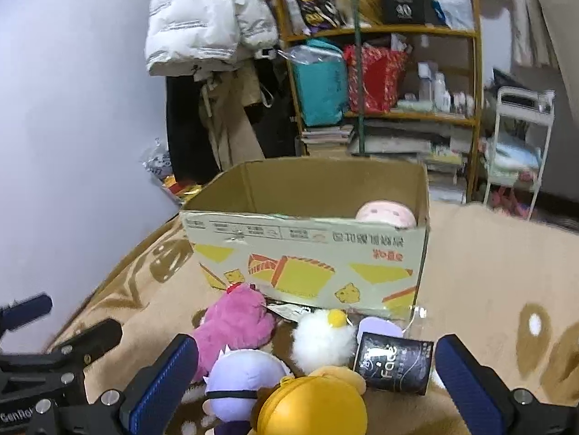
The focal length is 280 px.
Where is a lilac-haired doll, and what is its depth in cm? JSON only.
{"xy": [244, 379], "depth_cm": 19.8}
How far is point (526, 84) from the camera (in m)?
0.743
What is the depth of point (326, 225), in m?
0.221
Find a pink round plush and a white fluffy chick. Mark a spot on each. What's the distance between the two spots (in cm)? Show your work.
Pink round plush: pixel (387, 213), depth ≈ 31.7 cm
White fluffy chick: pixel (322, 341), depth ≈ 22.3 cm
Difference in the image plane ≈ 14.1 cm
Depth difference = 31.7 - 22.3 = 9.4 cm
Total distance = √(difference in the image plane² + depth difference²) = √(14.1² + 9.4²) = 16.9 cm
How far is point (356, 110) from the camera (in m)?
0.911
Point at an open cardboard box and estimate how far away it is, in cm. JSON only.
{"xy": [313, 249], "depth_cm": 24.4}
